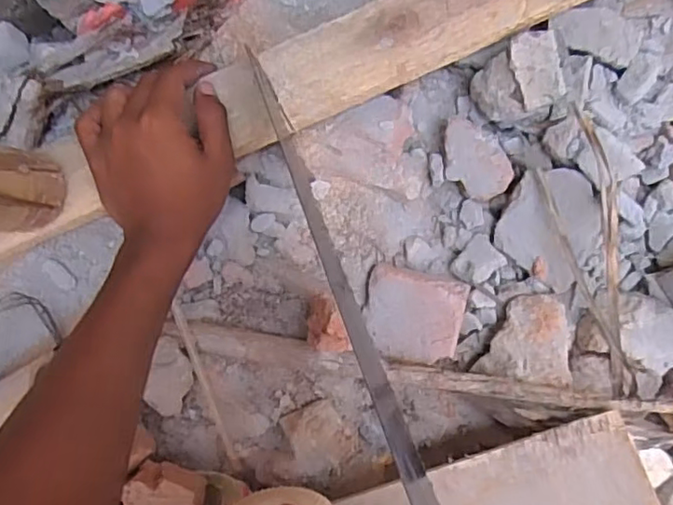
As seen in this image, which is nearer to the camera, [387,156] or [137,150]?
[137,150]

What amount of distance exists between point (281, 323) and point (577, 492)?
257 millimetres

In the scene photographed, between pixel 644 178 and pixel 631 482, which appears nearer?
pixel 631 482

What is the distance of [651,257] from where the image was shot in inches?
18.94

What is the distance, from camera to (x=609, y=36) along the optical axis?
1.543 ft

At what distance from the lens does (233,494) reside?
0.508 m

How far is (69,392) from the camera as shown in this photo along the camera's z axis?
1.098 ft

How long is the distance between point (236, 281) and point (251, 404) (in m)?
0.103

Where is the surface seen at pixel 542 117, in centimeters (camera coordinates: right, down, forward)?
(16.4, -10.7, 48.7)

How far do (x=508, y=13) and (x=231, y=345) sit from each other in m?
0.330

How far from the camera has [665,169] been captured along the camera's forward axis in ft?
1.554

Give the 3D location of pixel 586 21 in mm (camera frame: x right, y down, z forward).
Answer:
(193, -178, 470)

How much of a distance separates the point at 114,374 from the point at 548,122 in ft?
1.204

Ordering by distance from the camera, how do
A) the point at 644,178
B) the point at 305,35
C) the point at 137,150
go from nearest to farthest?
the point at 137,150 → the point at 305,35 → the point at 644,178

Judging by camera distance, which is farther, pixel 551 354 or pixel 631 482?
pixel 551 354

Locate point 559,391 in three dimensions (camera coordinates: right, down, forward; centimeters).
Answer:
(16.7, 10.4, 45.8)

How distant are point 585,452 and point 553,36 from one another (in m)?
0.299

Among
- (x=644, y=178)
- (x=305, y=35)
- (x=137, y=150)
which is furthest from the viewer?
(x=644, y=178)

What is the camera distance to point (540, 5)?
1.395ft

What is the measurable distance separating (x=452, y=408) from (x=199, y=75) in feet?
1.078

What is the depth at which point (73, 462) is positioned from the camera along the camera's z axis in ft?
1.025

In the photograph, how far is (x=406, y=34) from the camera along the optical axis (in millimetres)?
430

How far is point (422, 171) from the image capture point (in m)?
0.505
